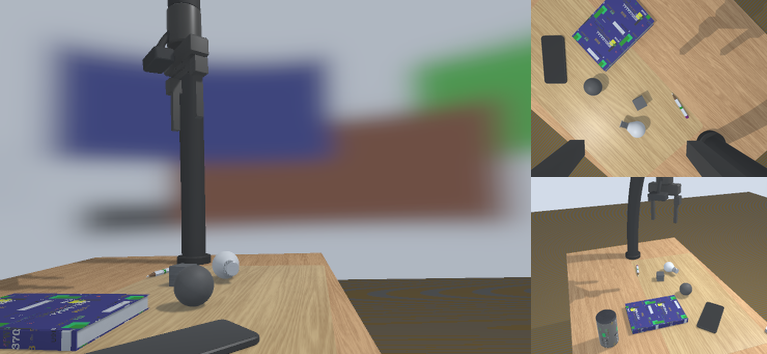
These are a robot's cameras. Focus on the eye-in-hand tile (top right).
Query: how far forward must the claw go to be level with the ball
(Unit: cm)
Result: 25.0
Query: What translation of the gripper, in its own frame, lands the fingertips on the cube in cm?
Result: 1.2 to the right; 0.9 up; 26.6 forward
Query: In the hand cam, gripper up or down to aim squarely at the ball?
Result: up
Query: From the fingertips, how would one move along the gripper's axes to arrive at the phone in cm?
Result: 27.3 to the left; 15.0 up; 30.1 forward
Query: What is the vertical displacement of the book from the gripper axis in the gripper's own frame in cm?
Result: 23.3 up
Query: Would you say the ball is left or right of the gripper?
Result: left
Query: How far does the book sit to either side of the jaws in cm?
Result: 7.2 to the left
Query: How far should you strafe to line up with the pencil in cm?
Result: 15.0 to the right
